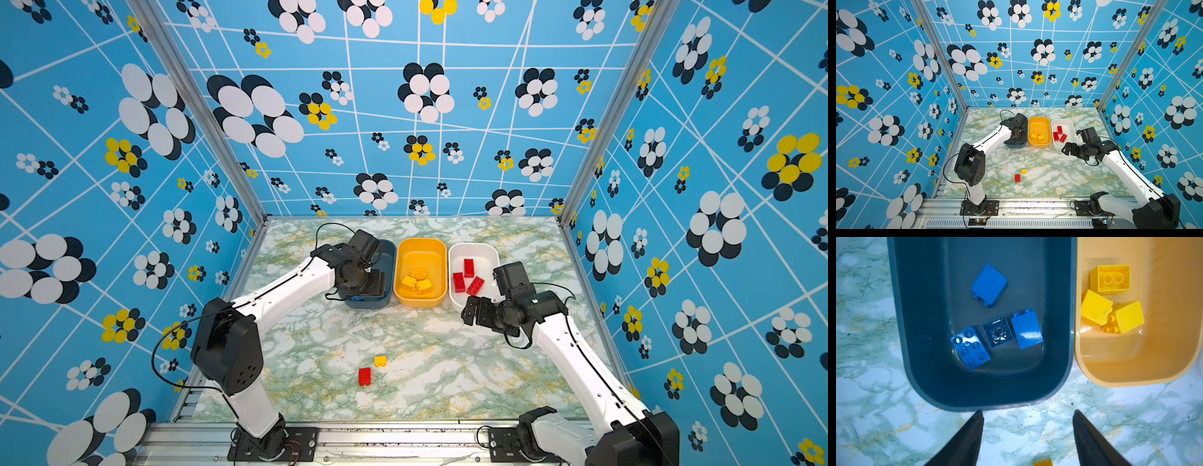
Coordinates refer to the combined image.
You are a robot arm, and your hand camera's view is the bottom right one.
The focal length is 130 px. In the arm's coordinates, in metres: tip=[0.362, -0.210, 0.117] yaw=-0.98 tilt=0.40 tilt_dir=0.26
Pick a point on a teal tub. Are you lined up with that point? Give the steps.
Teal tub: at (919, 336)
Where the gripper would land: (1016, 374)
Offset right in the picture ≈ -0.101 m
Offset up in the picture ≈ 0.054 m
Picture right, in the arm's axes = (cos(yaw), sin(yaw)) = (cos(-0.98), sin(-0.98)) = (0.557, -0.830)
Picture up, in the arm's axes = (-sin(yaw), cos(yaw)) = (0.830, 0.557)
Move = offset right * picture right + offset up * picture up = -0.101 * (0.557, -0.830) + 0.054 * (0.830, 0.557) = (-0.011, 0.114) m
Target = tip + move = (0.362, -0.210) + (-0.011, 0.114) = (0.351, -0.096) m
Distance to move = sqrt((-0.011)^2 + 0.114^2) = 0.115 m
Lined up (within 0.02 m)? 0.115 >= 0.02, so no
